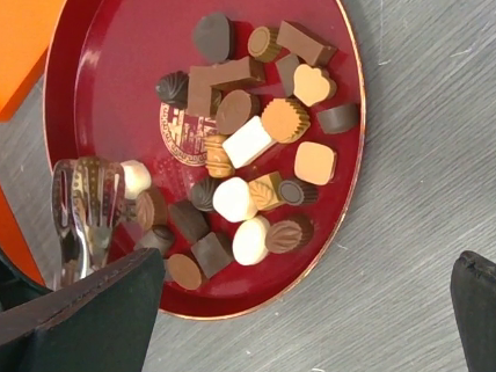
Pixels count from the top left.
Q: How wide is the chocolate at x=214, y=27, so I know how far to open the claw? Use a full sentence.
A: For the chocolate at x=214, y=27, the width is 2.9 centimetres.
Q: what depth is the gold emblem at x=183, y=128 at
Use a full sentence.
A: Seen from the camera, the gold emblem at x=183, y=128 lies at a depth of 39.3 centimetres.
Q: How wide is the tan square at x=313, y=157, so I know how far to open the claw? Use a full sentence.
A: Edge to edge, the tan square at x=313, y=157 spans 2.7 centimetres.
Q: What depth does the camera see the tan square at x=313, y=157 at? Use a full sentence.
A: The z-distance from the camera to the tan square at x=313, y=157 is 33.2 centimetres.
